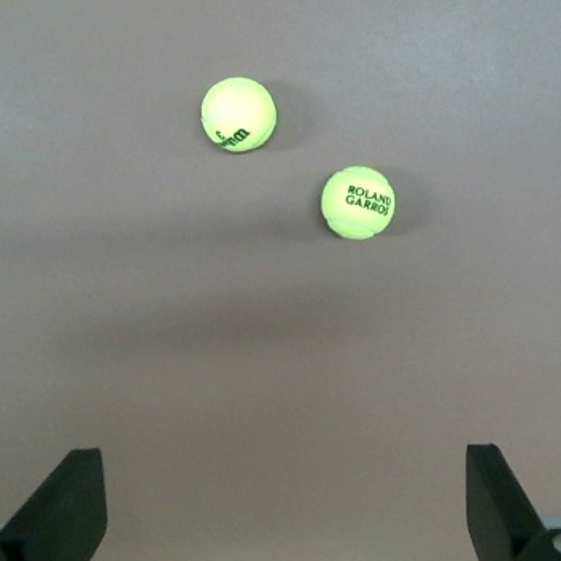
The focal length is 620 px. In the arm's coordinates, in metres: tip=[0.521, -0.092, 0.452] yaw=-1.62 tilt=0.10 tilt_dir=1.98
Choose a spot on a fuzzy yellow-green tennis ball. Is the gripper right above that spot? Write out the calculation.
Fuzzy yellow-green tennis ball: pixel (359, 202)
Where the gripper would land: (348, 228)
Offset right in the image ~ 0.011 m
Offset up in the image ~ 0.025 m
Image right, in the arm's axes = (cos(yaw), sin(yaw)) = (cos(-1.62), sin(-1.62)) = (-0.049, -0.999)
Image up, in the arm's axes = (-sin(yaw), cos(yaw)) = (0.999, -0.049)
Move = offset right * image right + offset up * image up = 0.011 * (-0.049, -0.999) + 0.025 * (0.999, -0.049) = (0.024, -0.012) m
Goal = tip + move = (0.521, -0.092) + (0.024, -0.012) = (0.545, -0.104) m
Length of the move = sqrt(0.024**2 + (-0.012)**2) = 0.027 m
Lined up (within 0.02 m)? 0.027 >= 0.02, so no
